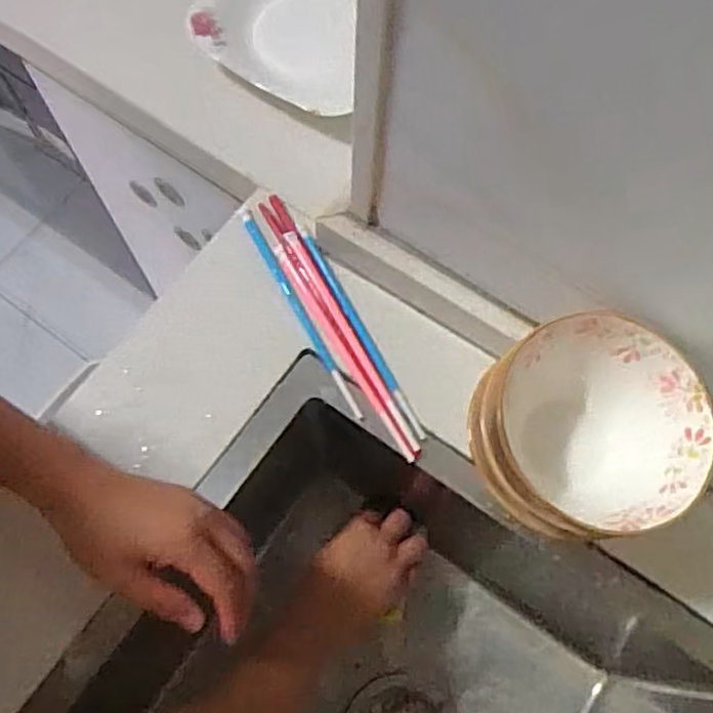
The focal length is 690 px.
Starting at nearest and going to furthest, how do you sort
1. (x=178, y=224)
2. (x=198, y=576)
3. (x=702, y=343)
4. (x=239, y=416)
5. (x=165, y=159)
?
(x=198, y=576) → (x=702, y=343) → (x=239, y=416) → (x=165, y=159) → (x=178, y=224)

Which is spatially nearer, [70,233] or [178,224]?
[178,224]

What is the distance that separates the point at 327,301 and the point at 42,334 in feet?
3.598

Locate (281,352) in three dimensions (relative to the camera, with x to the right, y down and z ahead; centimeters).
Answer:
(-5.7, -0.3, 52.5)

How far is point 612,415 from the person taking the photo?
1.412 ft

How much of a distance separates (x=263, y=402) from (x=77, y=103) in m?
0.437

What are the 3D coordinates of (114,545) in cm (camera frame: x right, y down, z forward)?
(-13.4, 10.5, 38.0)

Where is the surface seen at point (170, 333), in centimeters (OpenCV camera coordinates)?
(-14.5, -1.8, 53.6)

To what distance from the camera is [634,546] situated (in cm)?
47.3

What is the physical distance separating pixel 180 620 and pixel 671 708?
0.446m

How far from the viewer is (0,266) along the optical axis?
150.9 cm

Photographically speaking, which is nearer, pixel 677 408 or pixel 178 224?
pixel 677 408

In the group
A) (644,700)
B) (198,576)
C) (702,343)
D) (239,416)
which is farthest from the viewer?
(644,700)

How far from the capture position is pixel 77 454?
0.424 metres

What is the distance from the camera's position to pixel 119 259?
144.5cm

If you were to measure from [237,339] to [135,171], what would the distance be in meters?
0.373

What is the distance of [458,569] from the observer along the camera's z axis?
651mm

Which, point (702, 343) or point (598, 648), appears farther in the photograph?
point (598, 648)

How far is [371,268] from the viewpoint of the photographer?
0.540 metres

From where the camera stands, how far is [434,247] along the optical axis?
0.495 meters

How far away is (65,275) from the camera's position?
1.481m

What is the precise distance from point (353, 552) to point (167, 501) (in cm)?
19.8

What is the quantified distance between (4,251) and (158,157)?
946 millimetres
